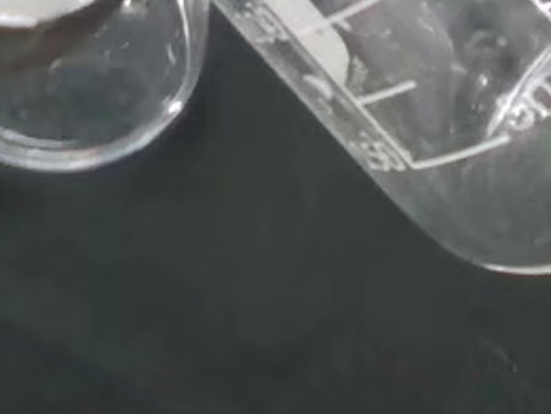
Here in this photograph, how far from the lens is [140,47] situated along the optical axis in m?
0.294

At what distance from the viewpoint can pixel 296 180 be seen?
0.958 ft

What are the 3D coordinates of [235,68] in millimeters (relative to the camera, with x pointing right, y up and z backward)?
(-9, 32, -299)

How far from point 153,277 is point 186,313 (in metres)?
0.011

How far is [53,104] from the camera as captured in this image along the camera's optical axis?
0.287 m

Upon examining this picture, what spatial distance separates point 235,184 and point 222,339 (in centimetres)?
3.6

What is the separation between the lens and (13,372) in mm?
272

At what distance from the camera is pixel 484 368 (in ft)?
0.925

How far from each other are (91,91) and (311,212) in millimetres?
56

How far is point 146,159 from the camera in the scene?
290 mm

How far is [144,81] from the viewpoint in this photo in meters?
0.292

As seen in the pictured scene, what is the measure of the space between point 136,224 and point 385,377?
0.064 meters

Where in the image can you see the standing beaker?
[79,74]

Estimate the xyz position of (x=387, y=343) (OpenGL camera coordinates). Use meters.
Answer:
(0.024, -0.030, -0.282)

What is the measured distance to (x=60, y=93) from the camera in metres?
0.288
